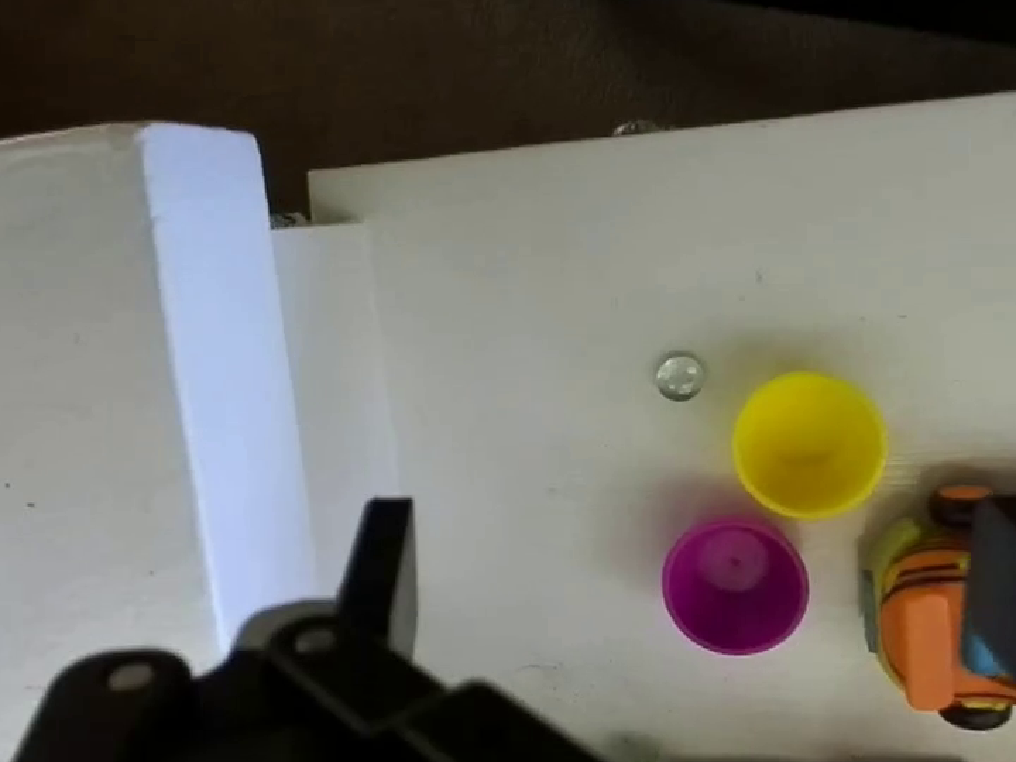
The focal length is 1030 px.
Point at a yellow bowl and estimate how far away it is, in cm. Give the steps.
Pixel: (807, 442)
Edges: (733, 446), (886, 446)
Apparent size = 886 − 733 = 153 px
Actual size ≈ 6.0 cm
Depth = focal length × actual size / apparent size = 1030 × 6.0 / 153 = 40.4 cm
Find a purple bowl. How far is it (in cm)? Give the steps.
Pixel: (731, 576)
Edges: (662, 586), (807, 586)
Apparent size = 807 − 662 = 145 px
Actual size ≈ 6.1 cm
Depth = focal length × actual size / apparent size = 1030 × 6.1 / 145 = 43.3 cm
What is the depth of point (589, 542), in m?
0.480
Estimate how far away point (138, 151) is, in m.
0.256
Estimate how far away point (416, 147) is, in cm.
135.9
